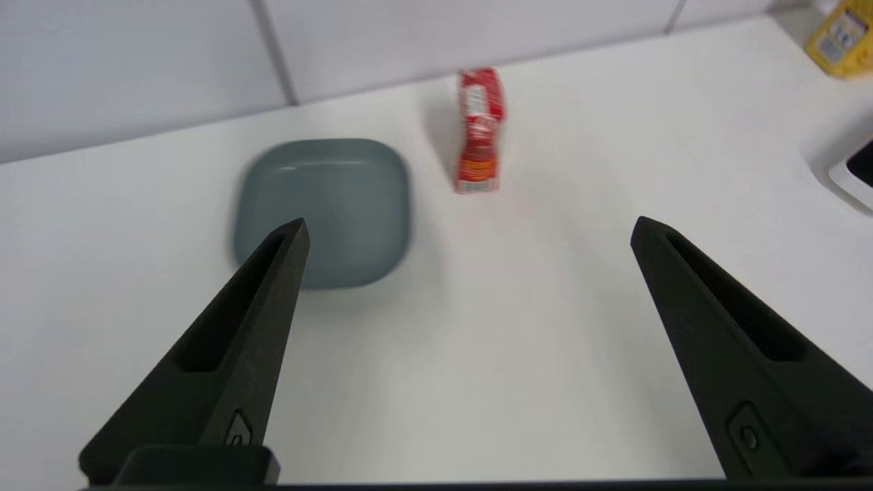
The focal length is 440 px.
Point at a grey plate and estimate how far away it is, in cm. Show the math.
Position in the image: (331, 181)
Endpoints: (239, 214), (409, 214)
Size in pixels = 409 − 239 = 170 px
True size ≈ 14.3 cm
Depth = focal length × true size ÷ size in pixels = 440 × 14.3 ÷ 170 = 37.0 cm
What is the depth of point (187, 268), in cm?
34.7
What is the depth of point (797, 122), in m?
0.439
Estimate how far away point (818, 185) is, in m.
0.401
